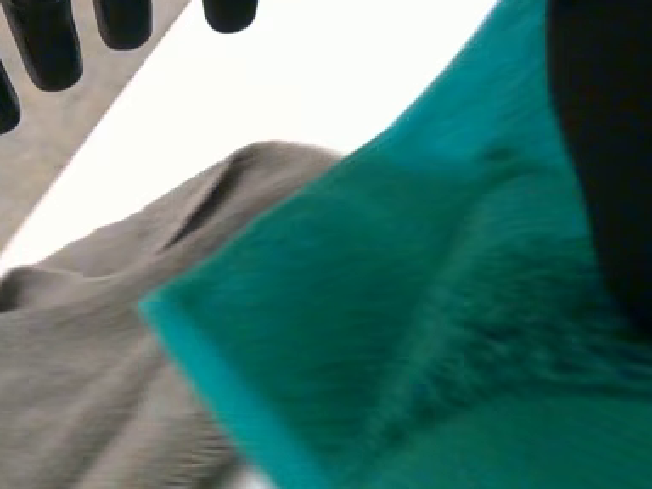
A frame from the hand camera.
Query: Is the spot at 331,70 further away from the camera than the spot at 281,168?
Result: yes
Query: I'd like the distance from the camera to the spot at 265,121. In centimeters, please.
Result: 33.0cm
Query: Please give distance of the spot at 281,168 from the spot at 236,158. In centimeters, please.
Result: 2.9cm
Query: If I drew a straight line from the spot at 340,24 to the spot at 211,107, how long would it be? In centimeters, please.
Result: 10.3cm
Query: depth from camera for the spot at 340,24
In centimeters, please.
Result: 33.5cm
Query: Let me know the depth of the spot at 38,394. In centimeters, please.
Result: 25.9cm
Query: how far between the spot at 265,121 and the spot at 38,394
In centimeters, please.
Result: 16.6cm
